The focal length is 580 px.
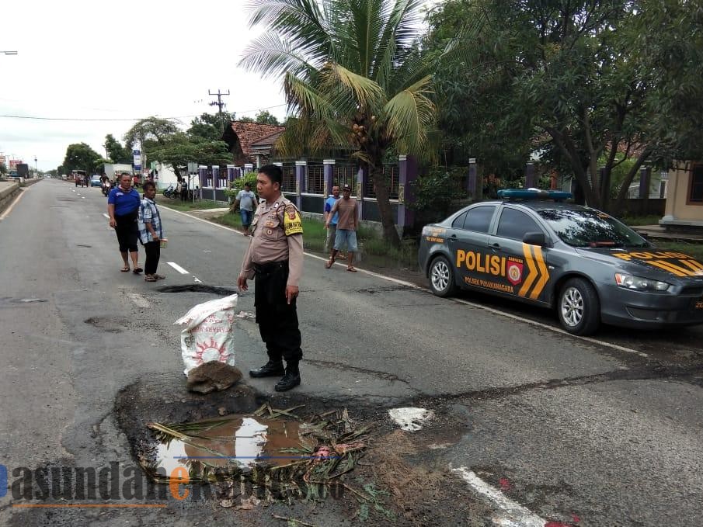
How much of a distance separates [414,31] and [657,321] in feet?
31.2

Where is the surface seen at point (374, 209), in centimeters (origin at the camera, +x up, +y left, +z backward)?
(170, -73, -1813)

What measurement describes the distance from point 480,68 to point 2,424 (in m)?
9.59

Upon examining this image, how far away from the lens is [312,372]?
5120mm

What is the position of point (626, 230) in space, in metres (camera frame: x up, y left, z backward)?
(0.43, -3.64, -7.59)

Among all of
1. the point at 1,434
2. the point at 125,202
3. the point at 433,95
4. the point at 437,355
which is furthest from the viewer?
the point at 433,95

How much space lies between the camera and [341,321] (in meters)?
7.12

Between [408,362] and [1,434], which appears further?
[408,362]

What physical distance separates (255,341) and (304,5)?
935 cm

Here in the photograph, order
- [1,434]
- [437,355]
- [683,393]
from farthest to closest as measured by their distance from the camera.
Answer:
[437,355] > [683,393] > [1,434]

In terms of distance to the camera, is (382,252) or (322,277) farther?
(382,252)

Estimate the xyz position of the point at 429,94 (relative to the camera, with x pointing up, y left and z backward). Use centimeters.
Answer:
(367, -170, -1255)

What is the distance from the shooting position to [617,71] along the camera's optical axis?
10.1m

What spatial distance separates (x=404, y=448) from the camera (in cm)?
370

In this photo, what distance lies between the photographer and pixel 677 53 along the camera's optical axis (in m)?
6.75

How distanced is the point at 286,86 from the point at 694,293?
9.58 metres

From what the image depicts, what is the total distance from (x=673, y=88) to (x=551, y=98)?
7.64ft

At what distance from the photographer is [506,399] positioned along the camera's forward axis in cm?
460

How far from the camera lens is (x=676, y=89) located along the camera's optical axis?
22.3 ft

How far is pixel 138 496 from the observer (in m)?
3.15

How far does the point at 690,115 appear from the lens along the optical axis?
279 inches

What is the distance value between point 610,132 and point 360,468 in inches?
393

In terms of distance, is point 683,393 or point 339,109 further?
point 339,109
